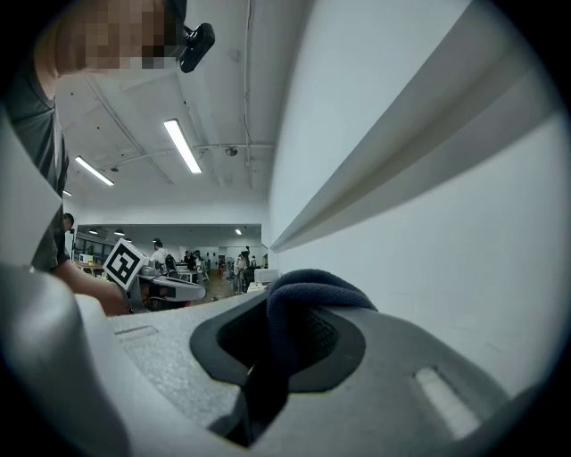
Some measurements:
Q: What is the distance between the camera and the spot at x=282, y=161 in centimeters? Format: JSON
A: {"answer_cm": 142.2}
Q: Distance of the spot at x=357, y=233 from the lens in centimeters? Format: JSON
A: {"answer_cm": 55.3}
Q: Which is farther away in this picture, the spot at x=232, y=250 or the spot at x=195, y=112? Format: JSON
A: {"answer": "spot at x=232, y=250"}
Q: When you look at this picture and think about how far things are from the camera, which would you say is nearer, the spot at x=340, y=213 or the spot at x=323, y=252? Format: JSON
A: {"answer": "spot at x=340, y=213"}
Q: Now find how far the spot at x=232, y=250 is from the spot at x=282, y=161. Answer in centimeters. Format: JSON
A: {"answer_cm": 390.1}
